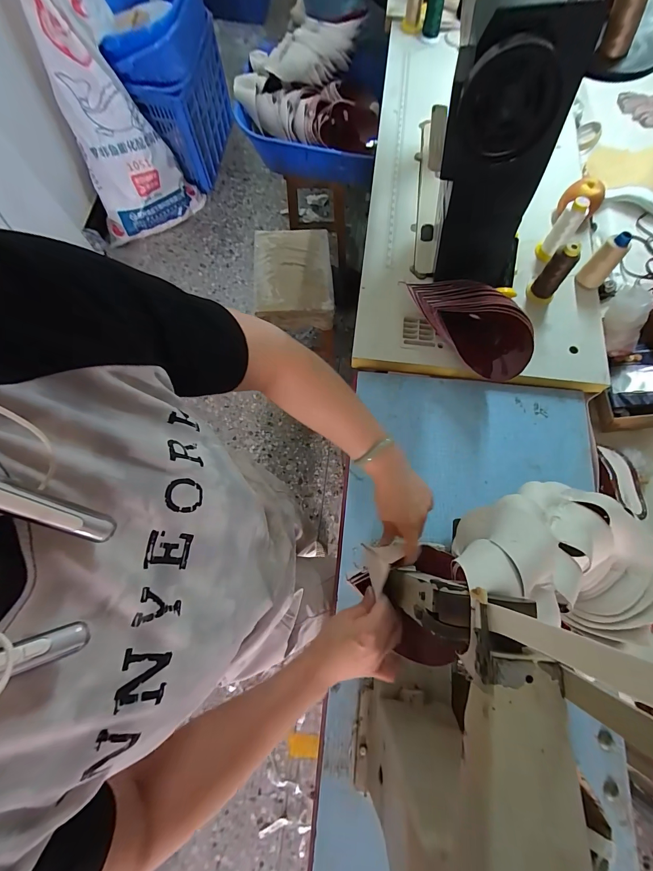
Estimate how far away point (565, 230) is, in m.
0.75
